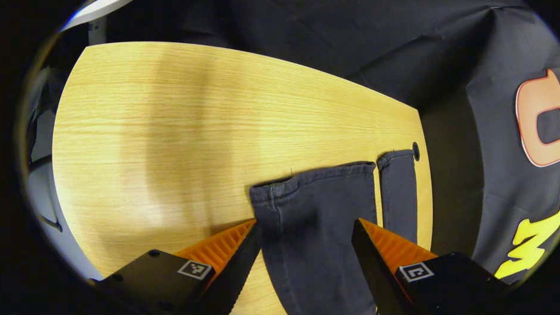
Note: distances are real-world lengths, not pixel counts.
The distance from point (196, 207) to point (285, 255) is 9.2 cm.
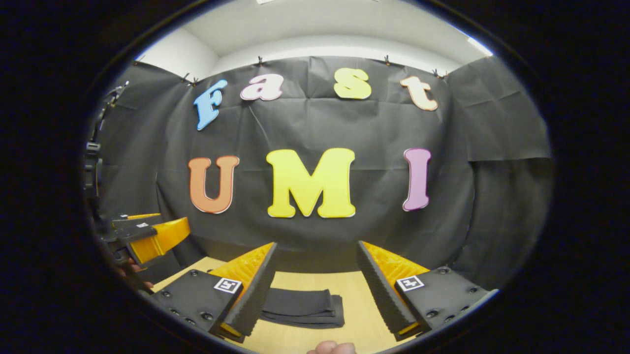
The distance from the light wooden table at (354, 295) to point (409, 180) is 61.0 cm.
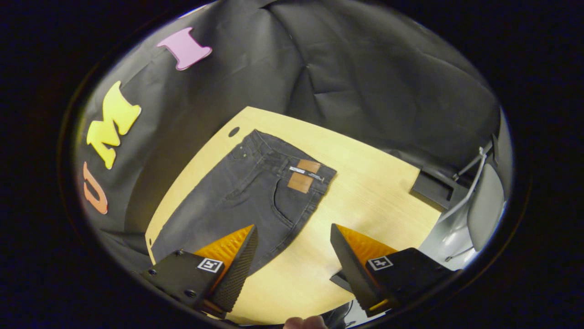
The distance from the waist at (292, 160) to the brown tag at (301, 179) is 5.4 cm.
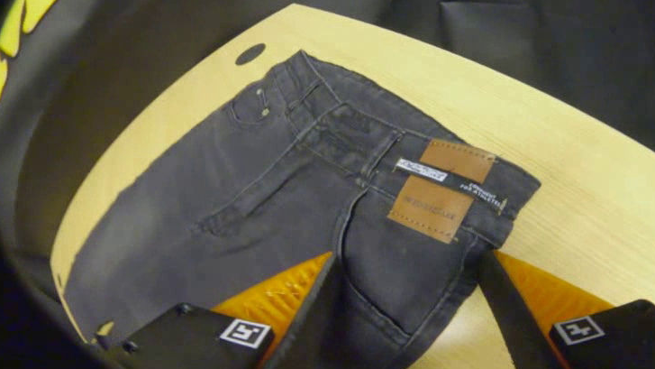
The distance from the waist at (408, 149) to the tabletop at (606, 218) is 13.4 cm.
